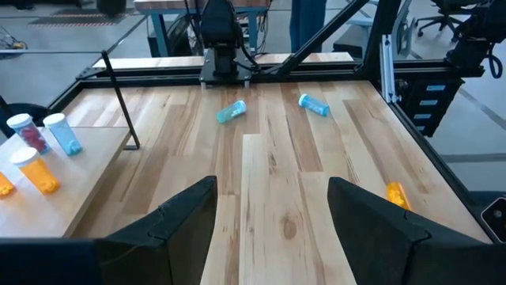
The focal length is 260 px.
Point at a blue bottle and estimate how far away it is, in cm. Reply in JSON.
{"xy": [308, 102], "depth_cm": 54.0}
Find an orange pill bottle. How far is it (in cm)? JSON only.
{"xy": [25, 158], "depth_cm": 30.3}
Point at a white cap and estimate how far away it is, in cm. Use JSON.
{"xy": [18, 121], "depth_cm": 35.4}
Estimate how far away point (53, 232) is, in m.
0.287
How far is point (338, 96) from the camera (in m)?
0.583
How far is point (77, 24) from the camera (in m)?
3.803
